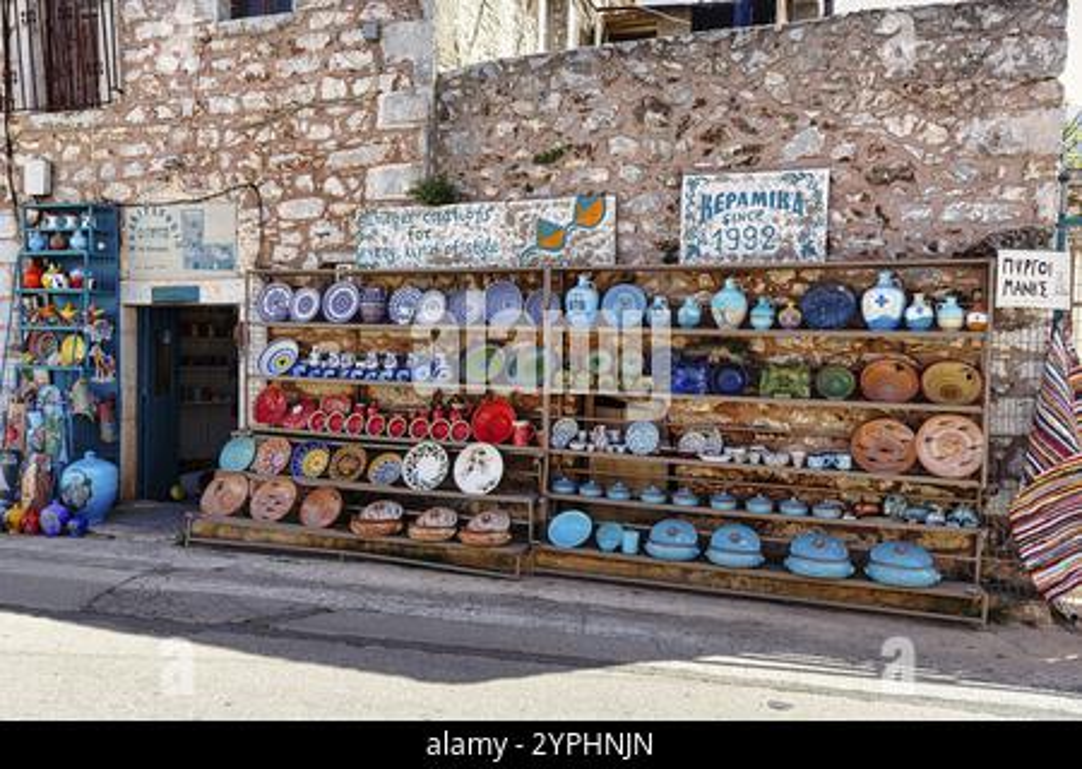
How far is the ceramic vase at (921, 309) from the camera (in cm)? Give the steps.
Edge pixels: (919, 292), (919, 331)
Real size ≈ 24.9 cm
Apparent size = 331 − 292 = 39 px
Focal length ≈ 770 px
Distance = focal length × real size ÷ apparent size = 770 × 24.9 ÷ 39 = 491.6 cm
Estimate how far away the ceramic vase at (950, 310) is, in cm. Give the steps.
Edge pixels: (950, 294), (950, 331)
Real size ≈ 22.9 cm
Apparent size = 331 − 294 = 37 px
Distance = focal length × real size ÷ apparent size = 770 × 22.9 ÷ 37 = 476.6 cm
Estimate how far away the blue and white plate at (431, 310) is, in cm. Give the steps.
Edge pixels: (430, 289), (430, 326)
Real size ≈ 29.0 cm
Apparent size = 326 − 289 = 37 px
Distance = focal length × real size ÷ apparent size = 770 × 29.0 ÷ 37 = 603.5 cm
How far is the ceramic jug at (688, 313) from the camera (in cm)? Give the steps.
Edge pixels: (690, 295), (690, 328)
Real size ≈ 23.0 cm
Apparent size = 328 − 295 = 33 px
Distance = focal length × real size ÷ apparent size = 770 × 23.0 ÷ 33 = 536.7 cm
